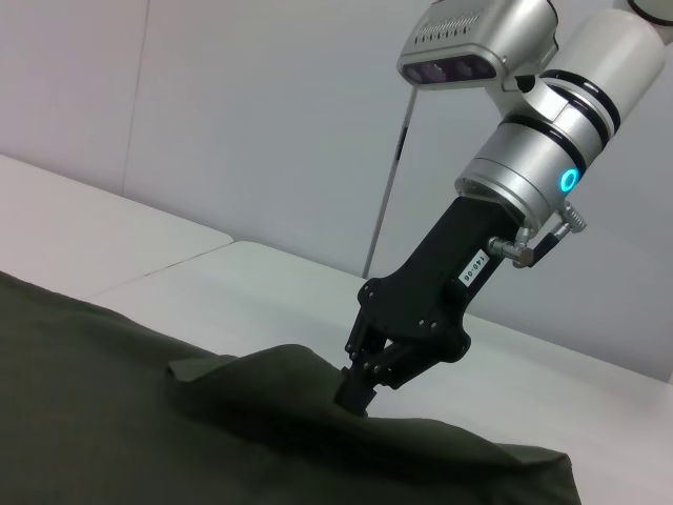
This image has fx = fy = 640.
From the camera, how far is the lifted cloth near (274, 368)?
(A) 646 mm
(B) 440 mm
B
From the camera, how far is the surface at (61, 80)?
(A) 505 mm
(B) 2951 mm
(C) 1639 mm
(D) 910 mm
D
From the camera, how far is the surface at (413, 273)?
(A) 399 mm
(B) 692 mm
A
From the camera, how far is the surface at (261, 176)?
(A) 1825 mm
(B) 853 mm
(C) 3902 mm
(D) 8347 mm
B
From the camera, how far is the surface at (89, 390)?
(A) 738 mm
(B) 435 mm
B
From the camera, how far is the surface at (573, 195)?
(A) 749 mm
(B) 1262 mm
A
